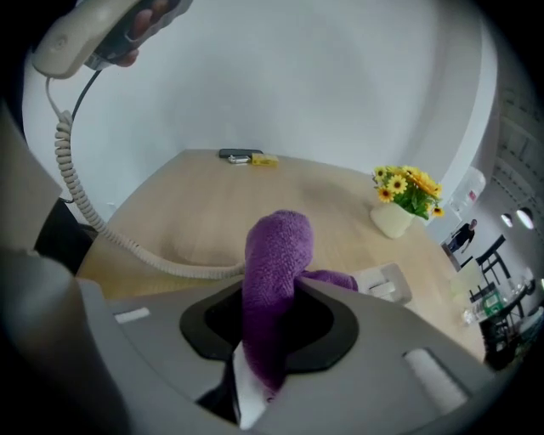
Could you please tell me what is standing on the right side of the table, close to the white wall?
Yellow flowers in a white pot
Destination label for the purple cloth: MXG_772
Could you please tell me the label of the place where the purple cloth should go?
The purple cloth should go to the place labelled MXG_772.
Estimate the camera's range to the spot at (217, 251). Answer in mm.
173 mm
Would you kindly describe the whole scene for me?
A wrist or hand-held camera looks past a grey and black gripper holding something purple and fuzzy above a light wooden table. A few small items lie near the table's far edge, and a white pot of yellow flowers stands to the right. A coiled cable runs along the left, and a person and some dark chairs can be seen in the background on the right.
how far away is the cloth at (277, 272) from the camera in this shot
Answer in mm.
83 mm
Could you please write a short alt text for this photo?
A gripper holds a purple cloth over a light wooden table in a white-walled room.
The spot at (238, 150) or the spot at (218, 247): which one is nearer the camera?
the spot at (218, 247)
